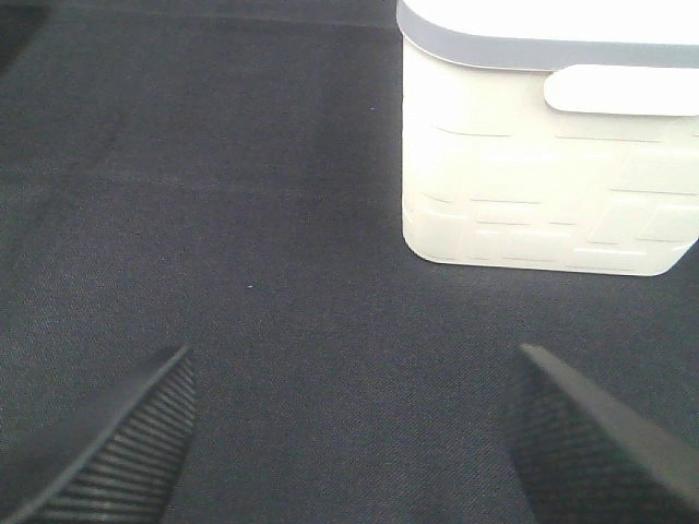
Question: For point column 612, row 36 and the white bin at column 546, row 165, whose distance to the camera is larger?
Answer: The white bin at column 546, row 165 sits farther back.

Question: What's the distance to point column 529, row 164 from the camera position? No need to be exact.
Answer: 35 cm from the camera.

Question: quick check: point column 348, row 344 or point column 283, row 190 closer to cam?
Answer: Point column 348, row 344 sits closer.

